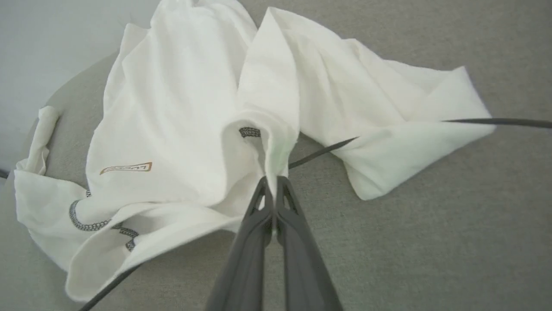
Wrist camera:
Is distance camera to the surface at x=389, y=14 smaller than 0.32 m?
yes

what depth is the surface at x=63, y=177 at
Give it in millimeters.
276

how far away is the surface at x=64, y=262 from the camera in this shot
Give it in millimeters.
228

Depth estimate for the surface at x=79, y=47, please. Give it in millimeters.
577

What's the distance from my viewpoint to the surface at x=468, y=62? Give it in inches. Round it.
6

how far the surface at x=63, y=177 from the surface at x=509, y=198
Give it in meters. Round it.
0.45

